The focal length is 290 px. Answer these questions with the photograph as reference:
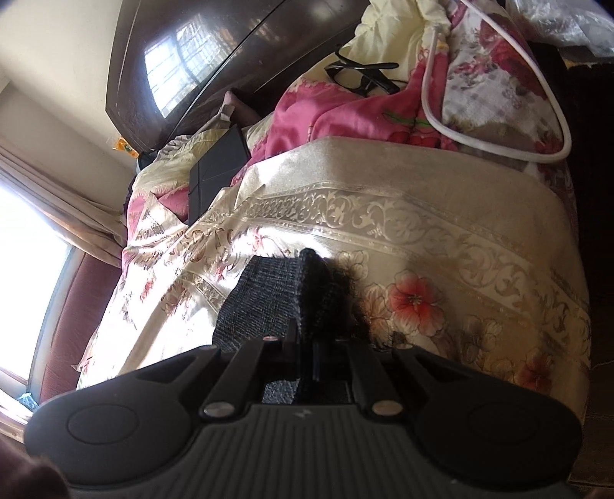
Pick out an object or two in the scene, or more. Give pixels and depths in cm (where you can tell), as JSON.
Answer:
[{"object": "bedspread", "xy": [422, 230], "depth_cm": 12.7}, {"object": "dark wooden headboard", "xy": [200, 58], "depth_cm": 54.2}, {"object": "white cable", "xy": [497, 150]}, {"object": "pink flowered quilt", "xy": [345, 111], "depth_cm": 18.5}, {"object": "dark flat box", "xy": [217, 169], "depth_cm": 51.3}, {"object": "pants", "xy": [261, 303]}]

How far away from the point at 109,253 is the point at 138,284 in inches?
61.11

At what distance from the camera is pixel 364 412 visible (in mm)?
55

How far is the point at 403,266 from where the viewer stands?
12.2 centimetres

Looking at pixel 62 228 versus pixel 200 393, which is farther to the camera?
pixel 62 228

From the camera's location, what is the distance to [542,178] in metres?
0.104

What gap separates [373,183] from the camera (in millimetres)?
152

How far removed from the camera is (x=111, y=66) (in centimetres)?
70.1

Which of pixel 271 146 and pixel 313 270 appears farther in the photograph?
pixel 271 146

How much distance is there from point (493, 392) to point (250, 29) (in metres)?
0.631

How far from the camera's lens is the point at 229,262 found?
12.82 inches

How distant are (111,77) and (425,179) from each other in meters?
1.245

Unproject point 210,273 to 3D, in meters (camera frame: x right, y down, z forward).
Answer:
(-0.120, 0.018, 0.356)

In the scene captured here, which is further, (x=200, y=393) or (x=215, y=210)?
(x=215, y=210)

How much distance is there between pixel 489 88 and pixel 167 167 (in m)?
0.776

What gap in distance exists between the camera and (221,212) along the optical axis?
0.388 m

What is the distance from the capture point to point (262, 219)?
0.265 meters

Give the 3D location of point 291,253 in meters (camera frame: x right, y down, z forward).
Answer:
(-0.007, -0.004, 0.183)
